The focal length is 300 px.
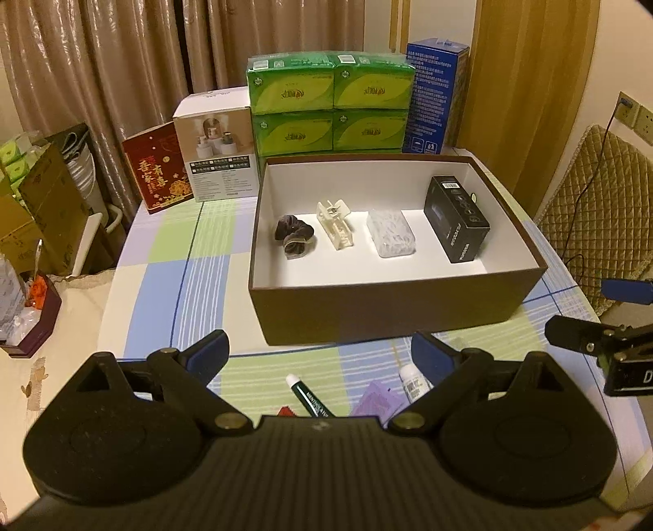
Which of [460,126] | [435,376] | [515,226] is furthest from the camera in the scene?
[460,126]

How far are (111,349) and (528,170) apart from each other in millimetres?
1163

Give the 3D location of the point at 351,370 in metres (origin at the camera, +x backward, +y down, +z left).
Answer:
(-0.344, 0.131, -0.037)

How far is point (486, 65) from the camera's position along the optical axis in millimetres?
531

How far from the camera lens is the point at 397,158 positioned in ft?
1.468

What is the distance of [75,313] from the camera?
2.219 feet

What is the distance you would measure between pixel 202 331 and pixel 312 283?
166 mm

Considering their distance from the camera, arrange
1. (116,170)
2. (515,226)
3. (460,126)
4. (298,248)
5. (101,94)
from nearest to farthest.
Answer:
(515,226), (298,248), (460,126), (101,94), (116,170)

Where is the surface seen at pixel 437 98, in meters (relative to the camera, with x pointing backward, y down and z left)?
(-0.450, -0.282, -0.204)

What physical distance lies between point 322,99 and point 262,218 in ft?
0.727

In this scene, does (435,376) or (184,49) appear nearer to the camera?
(435,376)

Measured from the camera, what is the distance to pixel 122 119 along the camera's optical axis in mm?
1122

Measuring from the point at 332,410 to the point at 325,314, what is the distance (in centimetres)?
11.2

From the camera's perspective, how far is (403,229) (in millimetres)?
462

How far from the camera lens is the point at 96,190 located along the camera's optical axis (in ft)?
3.833

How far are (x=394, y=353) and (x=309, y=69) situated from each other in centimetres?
41.6

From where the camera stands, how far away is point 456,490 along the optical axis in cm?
3.8

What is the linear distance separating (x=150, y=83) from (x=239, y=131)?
105.9cm

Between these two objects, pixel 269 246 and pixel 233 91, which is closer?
pixel 269 246

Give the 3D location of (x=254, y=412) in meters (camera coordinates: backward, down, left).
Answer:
(-0.306, 0.171, 0.074)

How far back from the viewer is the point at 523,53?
50.2 centimetres

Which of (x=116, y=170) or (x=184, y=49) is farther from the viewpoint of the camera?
(x=116, y=170)

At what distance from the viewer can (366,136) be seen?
1.639ft
